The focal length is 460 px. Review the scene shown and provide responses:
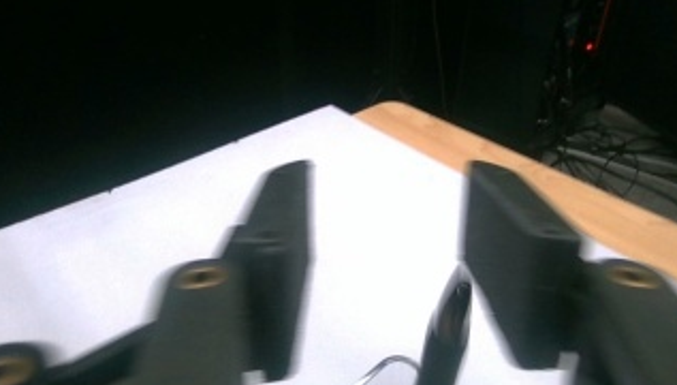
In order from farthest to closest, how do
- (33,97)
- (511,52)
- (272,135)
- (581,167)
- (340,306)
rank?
1. (581,167)
2. (511,52)
3. (33,97)
4. (272,135)
5. (340,306)

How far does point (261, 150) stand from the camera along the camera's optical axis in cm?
45.4

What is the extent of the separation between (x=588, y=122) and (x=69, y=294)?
203.2 centimetres

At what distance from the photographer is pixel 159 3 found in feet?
2.286

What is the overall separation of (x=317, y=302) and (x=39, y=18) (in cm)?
54.8

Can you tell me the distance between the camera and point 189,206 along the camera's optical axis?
0.381 metres

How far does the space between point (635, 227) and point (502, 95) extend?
1178mm

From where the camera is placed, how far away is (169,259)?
33.2 cm

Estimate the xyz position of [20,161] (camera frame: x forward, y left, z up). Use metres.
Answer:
(0.616, 0.427, 0.042)

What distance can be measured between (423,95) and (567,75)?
2.128 ft

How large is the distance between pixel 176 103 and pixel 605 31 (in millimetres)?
1624

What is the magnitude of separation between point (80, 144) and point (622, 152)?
1813 mm

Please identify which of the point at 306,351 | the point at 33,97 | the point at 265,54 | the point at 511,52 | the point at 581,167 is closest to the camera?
the point at 306,351

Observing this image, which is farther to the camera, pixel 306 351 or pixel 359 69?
pixel 359 69

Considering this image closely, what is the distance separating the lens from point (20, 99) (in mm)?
594

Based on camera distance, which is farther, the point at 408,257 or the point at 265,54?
the point at 265,54

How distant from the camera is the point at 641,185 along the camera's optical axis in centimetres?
157.9

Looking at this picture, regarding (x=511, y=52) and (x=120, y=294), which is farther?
(x=511, y=52)

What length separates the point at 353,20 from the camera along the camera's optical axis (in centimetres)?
109.8

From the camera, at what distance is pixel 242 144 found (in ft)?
1.515

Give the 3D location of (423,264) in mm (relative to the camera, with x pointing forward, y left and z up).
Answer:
(327, -60, -50)

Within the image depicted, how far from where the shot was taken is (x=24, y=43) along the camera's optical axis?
0.578 metres

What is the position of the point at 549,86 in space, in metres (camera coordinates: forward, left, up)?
(1.581, -0.731, 0.366)
